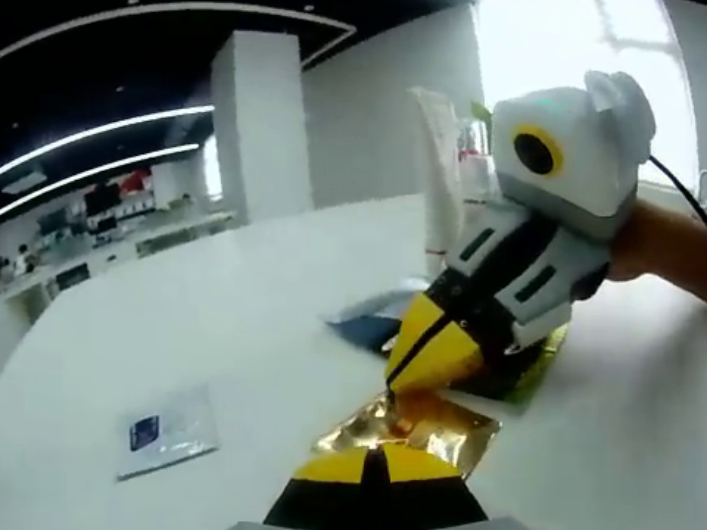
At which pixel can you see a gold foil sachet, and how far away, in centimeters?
(426, 424), 12.3 centimeters

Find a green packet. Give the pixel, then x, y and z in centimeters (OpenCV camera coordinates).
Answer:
[541,368], at (10.5, 5.5, 14.4)

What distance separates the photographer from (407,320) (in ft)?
0.52

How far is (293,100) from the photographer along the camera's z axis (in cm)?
268.2

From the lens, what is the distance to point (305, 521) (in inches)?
2.18

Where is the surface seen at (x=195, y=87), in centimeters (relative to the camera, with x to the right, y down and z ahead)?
(-208.6, -240.0, 325.5)

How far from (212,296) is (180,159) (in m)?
5.51

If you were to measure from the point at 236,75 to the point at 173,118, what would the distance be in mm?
2421

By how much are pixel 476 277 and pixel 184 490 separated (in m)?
0.17

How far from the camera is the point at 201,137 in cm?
466.2

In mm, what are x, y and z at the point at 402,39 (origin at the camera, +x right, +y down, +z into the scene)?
(424, -2181, 2382)

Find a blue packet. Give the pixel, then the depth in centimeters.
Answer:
[370, 324], 21.6 centimeters

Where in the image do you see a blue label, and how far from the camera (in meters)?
(145, 433), 0.124 meters

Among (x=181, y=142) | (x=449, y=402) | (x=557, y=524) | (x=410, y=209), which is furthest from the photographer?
(x=181, y=142)

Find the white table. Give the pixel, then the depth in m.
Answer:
(251,359), 0.193 m

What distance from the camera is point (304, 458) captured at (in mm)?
111

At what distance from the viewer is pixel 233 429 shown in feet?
0.43

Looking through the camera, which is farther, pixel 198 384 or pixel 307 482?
pixel 198 384

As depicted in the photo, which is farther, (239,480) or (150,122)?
(150,122)

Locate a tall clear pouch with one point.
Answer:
(441, 152)

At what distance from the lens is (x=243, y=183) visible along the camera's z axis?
2.56 m

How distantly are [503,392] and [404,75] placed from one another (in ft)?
9.98

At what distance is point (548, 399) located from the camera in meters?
0.12
